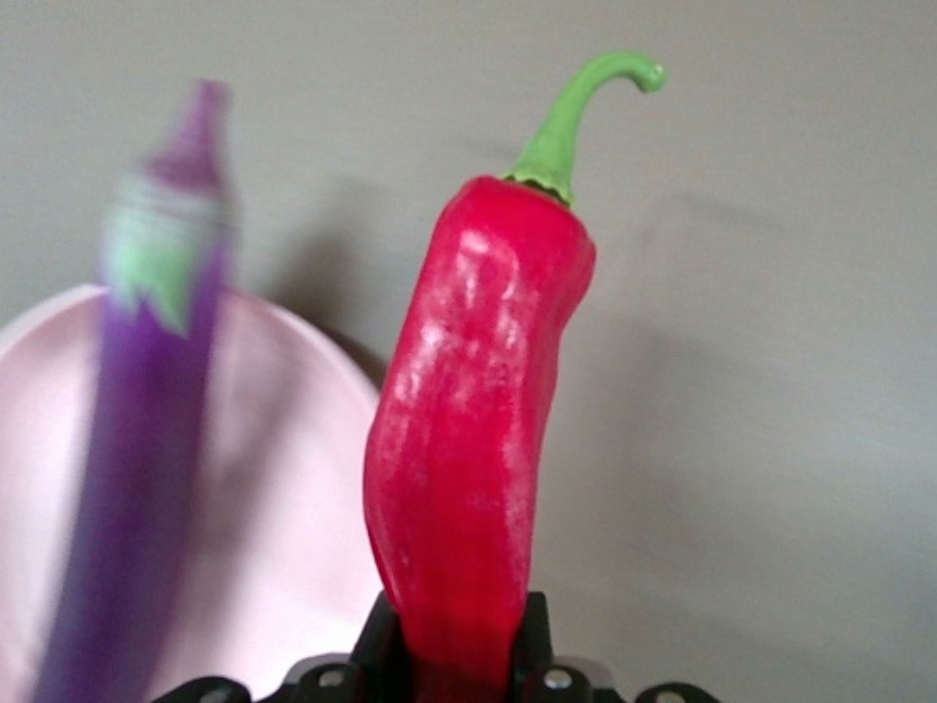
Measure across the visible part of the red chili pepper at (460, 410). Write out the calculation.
True span ≈ 2.8 cm
Edge pixels: (383, 393), (542, 430)
Span in the image = √((542 - 383)² + (430 - 393)²) = 163 px
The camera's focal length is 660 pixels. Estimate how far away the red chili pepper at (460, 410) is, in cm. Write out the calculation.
Distance from the camera = focal length × true span / span in the image = 660 × 2.8 / 163 = 11.3 cm
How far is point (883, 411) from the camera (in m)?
0.210
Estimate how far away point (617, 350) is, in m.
0.224
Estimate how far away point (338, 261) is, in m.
0.240
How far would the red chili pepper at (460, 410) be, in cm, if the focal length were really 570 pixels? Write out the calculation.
Distance from the camera = focal length × true span / span in the image = 570 × 2.8 / 163 = 9.8 cm
